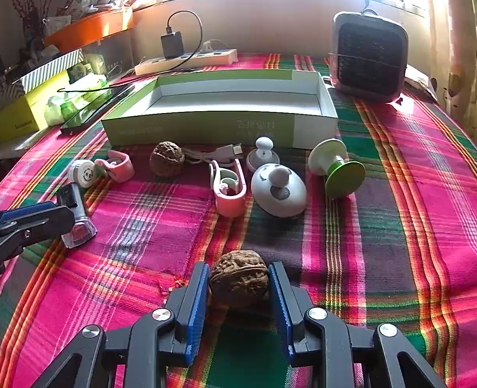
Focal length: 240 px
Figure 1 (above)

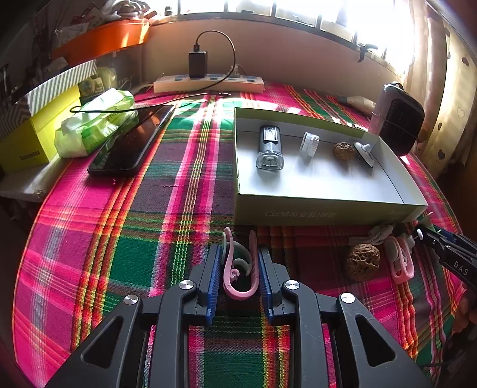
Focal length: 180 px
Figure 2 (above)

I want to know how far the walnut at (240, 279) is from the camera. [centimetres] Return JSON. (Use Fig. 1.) {"estimate_cm": 10.2}
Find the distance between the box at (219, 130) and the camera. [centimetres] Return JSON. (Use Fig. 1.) {"estimate_cm": 20.9}
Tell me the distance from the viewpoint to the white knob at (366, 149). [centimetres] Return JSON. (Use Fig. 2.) {"estimate_cm": 20.4}
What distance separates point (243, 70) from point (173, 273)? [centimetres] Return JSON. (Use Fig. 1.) {"estimate_cm": 27.8}
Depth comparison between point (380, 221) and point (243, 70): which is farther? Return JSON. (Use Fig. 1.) {"estimate": "point (243, 70)"}
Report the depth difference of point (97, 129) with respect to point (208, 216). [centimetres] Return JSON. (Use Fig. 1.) {"estimate_cm": 13.7}
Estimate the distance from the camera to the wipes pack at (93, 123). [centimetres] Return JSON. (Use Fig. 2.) {"estimate_cm": 17.4}
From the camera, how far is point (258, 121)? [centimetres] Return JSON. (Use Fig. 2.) {"estimate_cm": 21.8}
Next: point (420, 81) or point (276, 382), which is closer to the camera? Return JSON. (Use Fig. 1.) {"estimate": "point (276, 382)"}
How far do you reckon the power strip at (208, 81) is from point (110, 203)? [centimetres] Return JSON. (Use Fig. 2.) {"estimate_cm": 32.8}
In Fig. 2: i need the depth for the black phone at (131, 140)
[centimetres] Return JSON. {"estimate_cm": 19.3}
